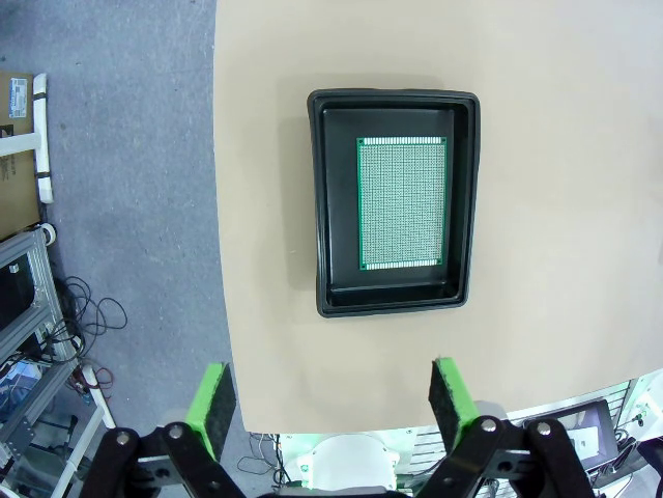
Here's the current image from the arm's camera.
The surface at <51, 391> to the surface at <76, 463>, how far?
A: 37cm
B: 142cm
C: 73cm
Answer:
A: 37cm
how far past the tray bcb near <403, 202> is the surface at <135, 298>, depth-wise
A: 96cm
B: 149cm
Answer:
A: 96cm
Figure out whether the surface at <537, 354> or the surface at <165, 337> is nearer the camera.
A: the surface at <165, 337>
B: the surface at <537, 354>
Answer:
B: the surface at <537, 354>
